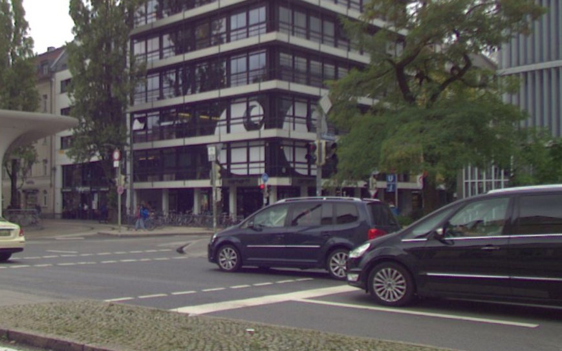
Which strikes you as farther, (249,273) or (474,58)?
(474,58)

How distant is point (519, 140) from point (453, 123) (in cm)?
333

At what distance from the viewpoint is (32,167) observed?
6702cm

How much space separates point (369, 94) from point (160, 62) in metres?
36.1

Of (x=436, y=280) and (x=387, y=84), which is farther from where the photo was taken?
(x=387, y=84)

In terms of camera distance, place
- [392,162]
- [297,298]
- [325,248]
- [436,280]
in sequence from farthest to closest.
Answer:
1. [392,162]
2. [325,248]
3. [297,298]
4. [436,280]

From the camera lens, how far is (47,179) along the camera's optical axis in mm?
70571

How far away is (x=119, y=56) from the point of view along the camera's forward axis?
52591 mm

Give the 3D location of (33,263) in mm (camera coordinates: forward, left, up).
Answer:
(16332, 6573, -2296)

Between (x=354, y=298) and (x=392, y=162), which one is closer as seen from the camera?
(x=354, y=298)

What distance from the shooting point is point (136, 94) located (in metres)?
54.1

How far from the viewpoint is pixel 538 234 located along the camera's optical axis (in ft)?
30.6

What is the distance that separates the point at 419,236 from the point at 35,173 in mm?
66787

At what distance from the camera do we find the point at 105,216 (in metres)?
53.6

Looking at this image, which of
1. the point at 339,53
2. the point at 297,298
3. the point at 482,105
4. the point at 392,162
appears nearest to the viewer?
the point at 297,298

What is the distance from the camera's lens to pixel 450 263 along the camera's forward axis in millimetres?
9501

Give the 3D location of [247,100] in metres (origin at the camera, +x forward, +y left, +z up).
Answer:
(52.46, 2.79, 5.85)

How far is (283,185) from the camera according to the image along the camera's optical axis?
4966cm

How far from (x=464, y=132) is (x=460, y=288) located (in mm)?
11474

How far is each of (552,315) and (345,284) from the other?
13.7ft

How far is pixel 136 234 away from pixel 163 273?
72.7 ft

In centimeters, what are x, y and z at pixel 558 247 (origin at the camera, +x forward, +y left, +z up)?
(888, -332, -86)

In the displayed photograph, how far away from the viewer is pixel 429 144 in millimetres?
19543
